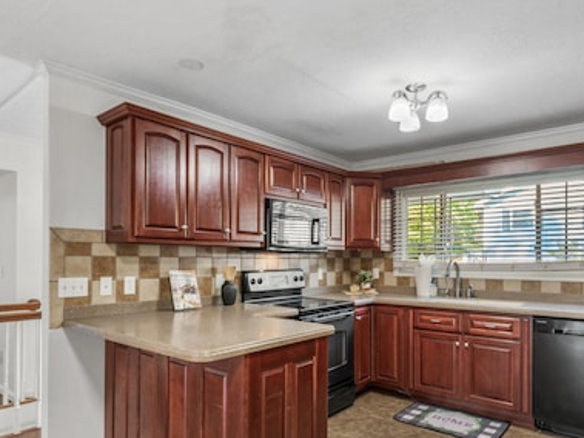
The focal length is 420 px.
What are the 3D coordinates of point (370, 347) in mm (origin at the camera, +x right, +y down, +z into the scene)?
(742, 1213, 3858)

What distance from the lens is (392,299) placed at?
3798mm

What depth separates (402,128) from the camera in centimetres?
269

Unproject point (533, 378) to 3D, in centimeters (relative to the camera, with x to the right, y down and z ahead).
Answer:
(180, 119, 299)

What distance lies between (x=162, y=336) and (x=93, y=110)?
1.61 m

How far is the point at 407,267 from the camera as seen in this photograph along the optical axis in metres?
4.48

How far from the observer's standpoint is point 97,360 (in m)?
2.61

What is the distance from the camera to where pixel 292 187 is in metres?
3.63

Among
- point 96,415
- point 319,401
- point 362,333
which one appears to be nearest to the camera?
point 319,401

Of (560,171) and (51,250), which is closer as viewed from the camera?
(51,250)

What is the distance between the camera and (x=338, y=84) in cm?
282

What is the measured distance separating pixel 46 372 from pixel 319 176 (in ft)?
8.50

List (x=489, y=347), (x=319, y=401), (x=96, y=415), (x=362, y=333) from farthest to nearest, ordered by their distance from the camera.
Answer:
(x=362, y=333)
(x=489, y=347)
(x=96, y=415)
(x=319, y=401)

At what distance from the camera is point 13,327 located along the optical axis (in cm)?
375

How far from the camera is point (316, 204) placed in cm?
388

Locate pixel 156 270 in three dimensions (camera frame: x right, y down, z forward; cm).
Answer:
(-93, 37, 294)

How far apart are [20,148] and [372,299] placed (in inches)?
142

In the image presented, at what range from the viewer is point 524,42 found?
2.24m

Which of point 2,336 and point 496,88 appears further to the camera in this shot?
point 2,336

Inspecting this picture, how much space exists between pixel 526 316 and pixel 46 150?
3.41 meters

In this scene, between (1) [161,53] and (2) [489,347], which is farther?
(2) [489,347]

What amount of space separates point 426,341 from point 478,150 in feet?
6.16

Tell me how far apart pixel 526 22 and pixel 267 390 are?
6.92ft
